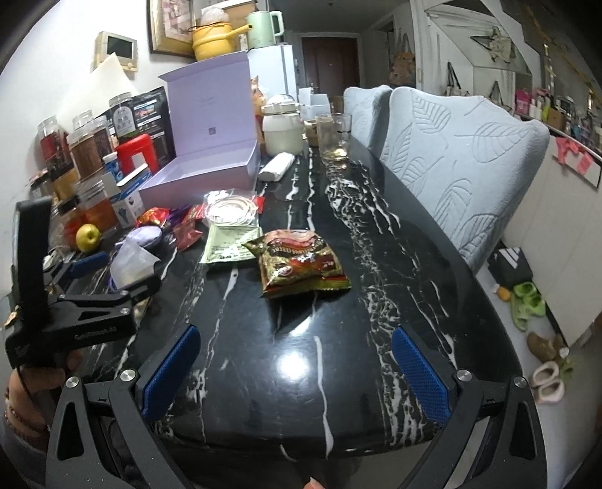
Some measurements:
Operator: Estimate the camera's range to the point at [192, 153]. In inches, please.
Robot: 20.2
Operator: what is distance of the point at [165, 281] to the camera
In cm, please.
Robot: 23.9
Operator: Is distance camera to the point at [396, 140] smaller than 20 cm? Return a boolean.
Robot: False
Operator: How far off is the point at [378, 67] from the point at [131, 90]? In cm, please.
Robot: 333.5
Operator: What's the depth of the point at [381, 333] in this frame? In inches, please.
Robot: 6.8
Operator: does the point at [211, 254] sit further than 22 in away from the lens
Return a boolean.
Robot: False
